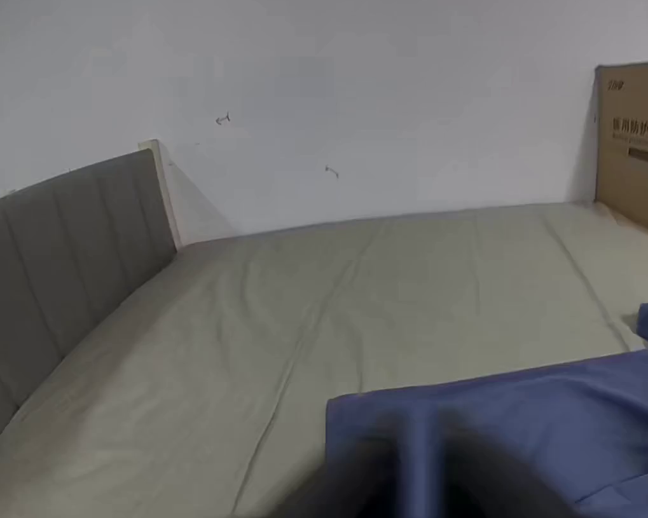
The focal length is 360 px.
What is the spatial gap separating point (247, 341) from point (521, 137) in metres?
1.014

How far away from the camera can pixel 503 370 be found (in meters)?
0.416

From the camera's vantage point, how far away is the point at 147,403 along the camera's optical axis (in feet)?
1.631

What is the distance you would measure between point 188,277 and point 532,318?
83.4 cm

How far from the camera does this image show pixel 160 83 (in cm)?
108.5

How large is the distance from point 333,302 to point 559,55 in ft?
3.492

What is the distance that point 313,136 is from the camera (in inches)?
43.27

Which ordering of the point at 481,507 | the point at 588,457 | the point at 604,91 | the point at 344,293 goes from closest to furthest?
1. the point at 481,507
2. the point at 588,457
3. the point at 344,293
4. the point at 604,91

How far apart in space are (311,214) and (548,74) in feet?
3.016

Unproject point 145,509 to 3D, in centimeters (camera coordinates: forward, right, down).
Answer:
(32.3, -22.2, 27.3)

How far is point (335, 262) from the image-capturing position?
862 mm

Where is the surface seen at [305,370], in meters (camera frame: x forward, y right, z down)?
(0.510, -0.031, 0.160)

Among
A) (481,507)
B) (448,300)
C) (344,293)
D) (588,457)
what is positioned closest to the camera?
(481,507)

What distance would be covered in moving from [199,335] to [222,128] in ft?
2.401

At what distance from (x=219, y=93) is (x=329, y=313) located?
842 millimetres

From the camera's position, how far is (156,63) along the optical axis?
3.482ft

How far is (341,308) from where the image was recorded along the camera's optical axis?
65.3 cm

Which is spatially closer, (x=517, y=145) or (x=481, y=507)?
(x=481, y=507)

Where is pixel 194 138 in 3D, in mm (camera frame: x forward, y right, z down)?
(1147, -449, -392)

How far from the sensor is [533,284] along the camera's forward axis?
591mm

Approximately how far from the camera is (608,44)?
820mm

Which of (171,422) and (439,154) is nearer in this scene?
(171,422)

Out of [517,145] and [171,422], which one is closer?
[171,422]
